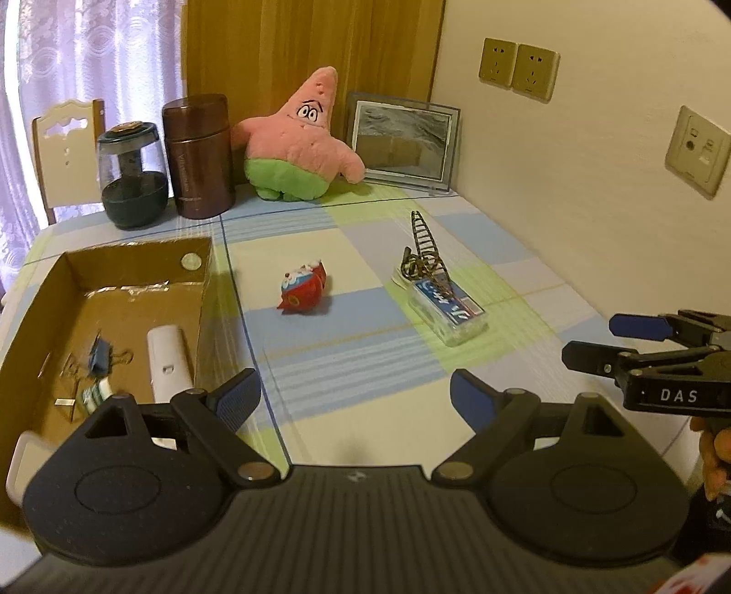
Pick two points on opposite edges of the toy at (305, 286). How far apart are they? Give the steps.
Physical span ≈ 4.5 cm
Edge pixels: (282, 283), (323, 290)
Span in the image = √((323 - 282)² + (290 - 283)²) = 42 px
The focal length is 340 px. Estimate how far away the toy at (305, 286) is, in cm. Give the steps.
Depth = focal length × physical span / span in the image = 340 × 4.5 / 42 = 36.4 cm
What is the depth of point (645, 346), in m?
0.352
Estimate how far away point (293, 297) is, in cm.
35.3
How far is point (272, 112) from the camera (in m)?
0.550
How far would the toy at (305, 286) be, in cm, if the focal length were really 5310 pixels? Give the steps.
Depth = focal length × physical span / span in the image = 5310 × 4.5 / 42 = 568.9 cm
